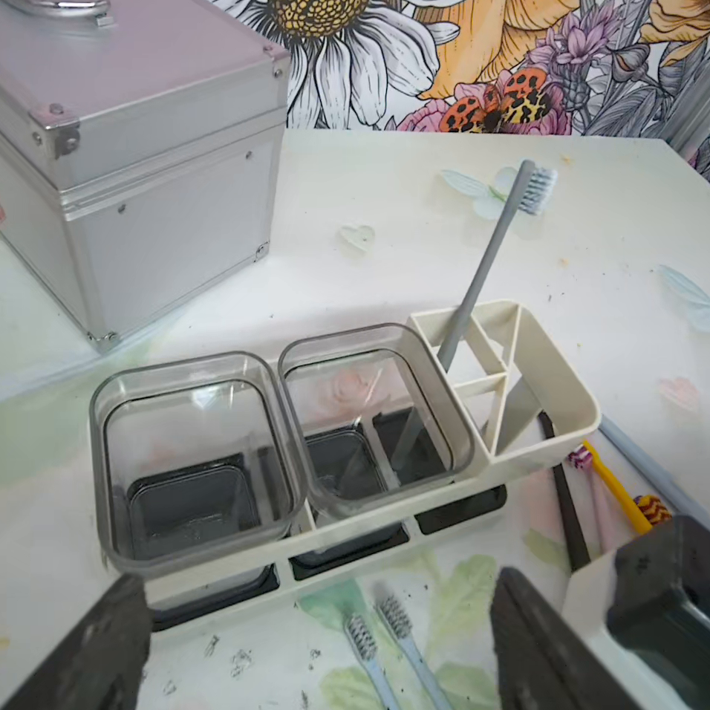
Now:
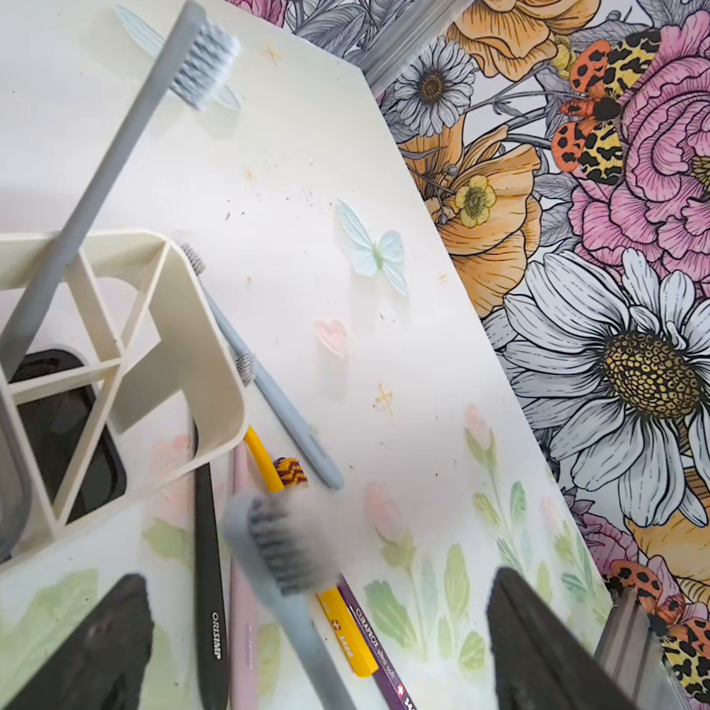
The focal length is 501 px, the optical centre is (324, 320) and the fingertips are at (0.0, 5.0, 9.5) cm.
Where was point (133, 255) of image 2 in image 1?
[498, 318]
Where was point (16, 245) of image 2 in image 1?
[439, 315]
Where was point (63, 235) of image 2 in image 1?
[461, 307]
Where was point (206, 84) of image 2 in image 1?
[540, 199]
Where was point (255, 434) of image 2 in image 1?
[607, 468]
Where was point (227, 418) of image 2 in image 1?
[583, 415]
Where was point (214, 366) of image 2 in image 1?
[566, 379]
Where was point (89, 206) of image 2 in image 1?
[475, 287]
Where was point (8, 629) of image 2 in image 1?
[443, 582]
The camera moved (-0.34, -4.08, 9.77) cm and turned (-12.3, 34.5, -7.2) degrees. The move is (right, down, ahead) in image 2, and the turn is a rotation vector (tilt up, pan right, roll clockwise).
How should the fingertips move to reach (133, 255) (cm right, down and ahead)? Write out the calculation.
In image 1: (498, 318)
Lens distortion: small
Corrected for the turn = (498, 318) rotated by (12.3, -34.5, 7.2) degrees = (193, 209)
Disparity in x = 193 − 133 = 60 px
Pixels from centre = 193 − 324 = -131 px
Depth = (focal length × move right − pixels from centre × move ahead) / disparity = (501 × (-0.34) − (-131) × 9.77) / 60 = (-170.34 − (-1279.87)) / 60 = 1109.53 / 60 = 18.5 cm
Right of the camera ≈ -7.1 cm
Down from the camera ≈ -2.2 cm
From the fingertips = (right, down, depth) − fingertips = (-7.1, -2.2, 18.5) − (0.0, 5.0, 9.5) = (-7.1, -7.2, 9.0) cm
Is that point where the fingertips would close? no
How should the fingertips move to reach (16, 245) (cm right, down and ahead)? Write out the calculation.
In image 1: (439, 315)
Lens distortion: small
Corrected for the turn = (439, 315) rotated by (12.3, -34.5, 7.2) degrees = (132, 195)
Disparity in x = 132 − 16 = 116 px
Pixels from centre = 132 − 324 = -192 px
Depth = (focal length × move right − pixels from centre × move ahead) / disparity = (501 × (-0.34) − (-192) × 9.77) / 116 = (-170.34 − (-1875.84)) / 116 = 1705.5 / 116 = 14.7 cm
Right of the camera = (x − centre x) × depth / focal length = (16 − 324) × 14.7 / 501 = -9.0 cm
Down from the camera = (y − centre y) × depth / focal length = (245 − 320) × 14.7 / 501 = -2.2 cm
From the fingertips = (right, down, depth) − fingertips = (-9.0, -2.2, 14.7) − (0.0, 5.0, 9.5) = (-9.0, -7.2, 5.2) cm
Is that point where the fingertips would close? no
